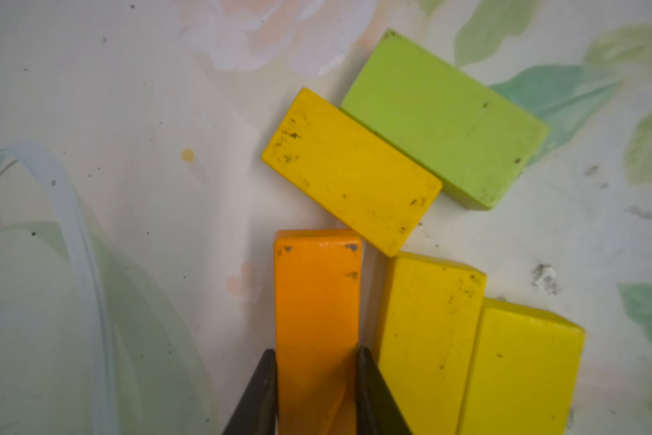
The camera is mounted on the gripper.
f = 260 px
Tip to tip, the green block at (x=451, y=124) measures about 6cm.
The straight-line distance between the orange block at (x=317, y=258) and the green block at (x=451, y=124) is 6cm.
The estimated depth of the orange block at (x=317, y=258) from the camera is 9cm.
